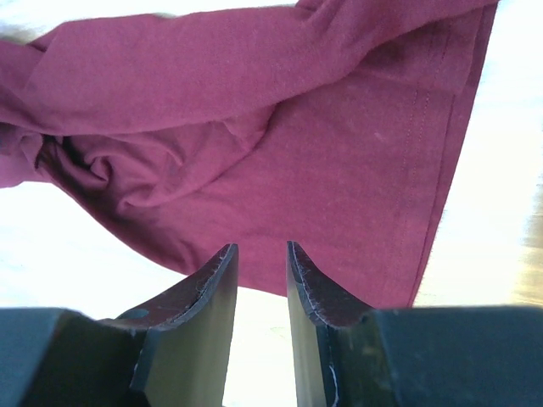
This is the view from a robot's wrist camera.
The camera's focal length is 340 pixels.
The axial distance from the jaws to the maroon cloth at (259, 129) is 107 millimeters.
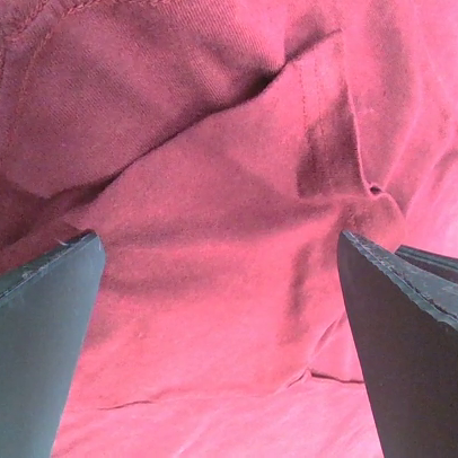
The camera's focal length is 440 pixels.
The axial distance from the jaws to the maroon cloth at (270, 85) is 48 millimeters.
